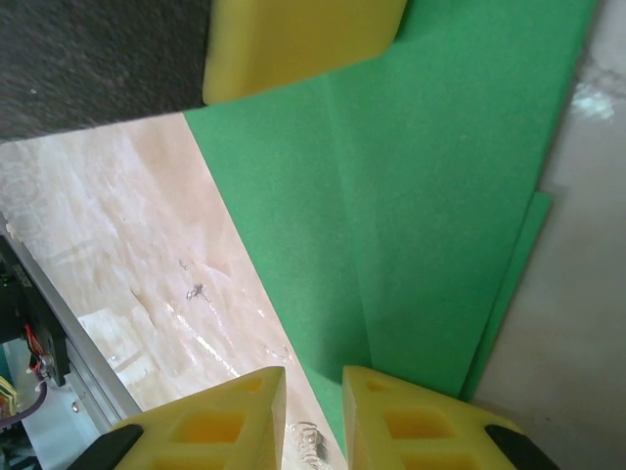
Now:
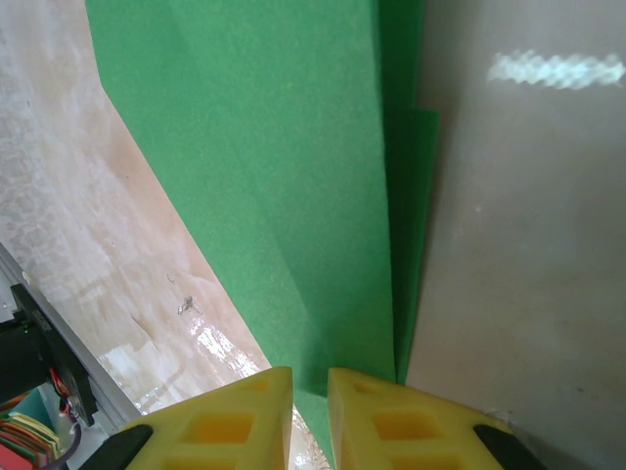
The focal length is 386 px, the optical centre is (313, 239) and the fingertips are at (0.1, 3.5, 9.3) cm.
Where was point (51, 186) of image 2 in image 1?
[63, 151]
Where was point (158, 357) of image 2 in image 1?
[153, 333]
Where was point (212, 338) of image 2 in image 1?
[217, 325]
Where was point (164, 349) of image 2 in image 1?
[162, 326]
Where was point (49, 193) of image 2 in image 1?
[58, 156]
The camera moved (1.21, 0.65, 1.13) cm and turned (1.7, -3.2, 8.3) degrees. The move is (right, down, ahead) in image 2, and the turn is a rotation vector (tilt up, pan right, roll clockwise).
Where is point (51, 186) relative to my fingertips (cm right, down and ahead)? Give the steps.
In image 1: (63, 151)
Lens distortion: small
Without the rotation = (63, 151) rotated by (-1.7, 3.2, -8.3) degrees = (85, 200)
Disparity in x = 85 − 51 = 34 px
Pixels from centre = 85 − 313 = -228 px
Depth = (focal length × move right − pixels from centre × move ahead) ÷ disparity = (386 × 1.21 − (-228) × 1.13) ÷ 34 = (467.06 − (-257.64)) ÷ 34 = 724.7 ÷ 34 = 21.3 cm
Right of the camera ≈ -14.7 cm
Down from the camera ≈ -2.9 cm
Offset = (right, down, depth) − fingertips = (-14.7, -2.9, 21.3) − (0.1, 3.5, 9.3) = (-14.8, -6.4, 12.0) cm
If I closed now, would that point be between the fingertips? no
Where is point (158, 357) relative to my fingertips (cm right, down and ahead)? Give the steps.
In image 1: (153, 333)
Lens distortion: small
Without the rotation = (153, 333) rotated by (-1.7, 3.2, -8.3) degrees = (192, 364)
Disparity in x = 192 − 158 = 34 px
Pixels from centre = 192 − 313 = -121 px
Depth = (focal length × move right − pixels from centre × move ahead) ÷ disparity = (386 × 1.21 − (-121) × 1.13) ÷ 34 = (467.06 − (-136.73)) ÷ 34 = 603.79 ÷ 34 = 17.8 cm
Right of the camera = (x − centre x) × depth ÷ focal length = (158 − 313) × 17.8 ÷ 386 = -7.1 cm
Down from the camera = (y − centre y) × depth ÷ focal length = (357 − 239) × 17.8 ÷ 386 = 5.4 cm
Offset = (right, down, depth) − fingertips = (-7.1, 5.4, 17.8) − (0.1, 3.5, 9.3) = (-7.2, 1.9, 8.5) cm
If I closed now, would that point be between the fingertips? no
